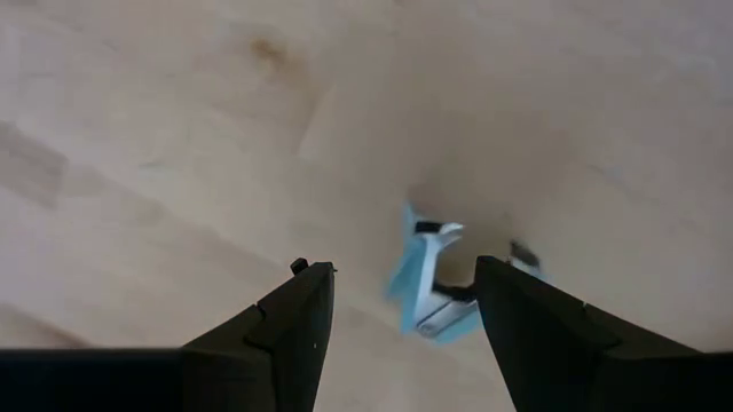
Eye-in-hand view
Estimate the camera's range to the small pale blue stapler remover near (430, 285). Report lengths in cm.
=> Approx. 13.3 cm.
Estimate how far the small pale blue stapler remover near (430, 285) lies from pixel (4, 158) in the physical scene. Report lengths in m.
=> Approx. 0.179 m.
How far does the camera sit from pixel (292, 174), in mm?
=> Approx. 133 mm.
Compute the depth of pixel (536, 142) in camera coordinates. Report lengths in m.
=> Approx. 0.116 m.
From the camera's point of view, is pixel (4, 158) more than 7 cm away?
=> Yes.
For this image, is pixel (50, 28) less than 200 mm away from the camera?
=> Yes.
